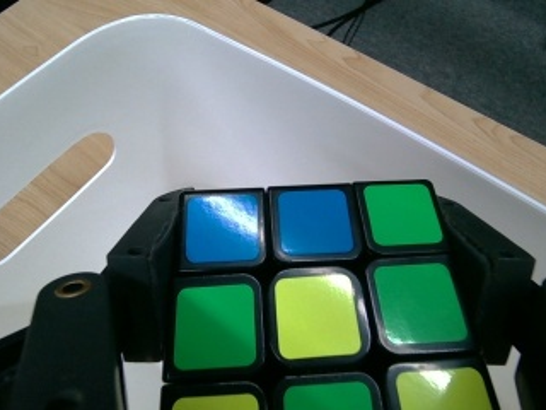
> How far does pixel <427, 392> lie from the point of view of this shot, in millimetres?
Maybe 67 mm.
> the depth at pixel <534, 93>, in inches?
Somewhere near 42.5 in.
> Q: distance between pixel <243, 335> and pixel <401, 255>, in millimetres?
Estimated: 38 mm.
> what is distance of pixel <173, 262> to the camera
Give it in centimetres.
I'd estimate 8.0 cm.
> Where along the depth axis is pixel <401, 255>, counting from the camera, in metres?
Estimated at 0.081 m.
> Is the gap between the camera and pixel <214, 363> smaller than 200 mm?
yes
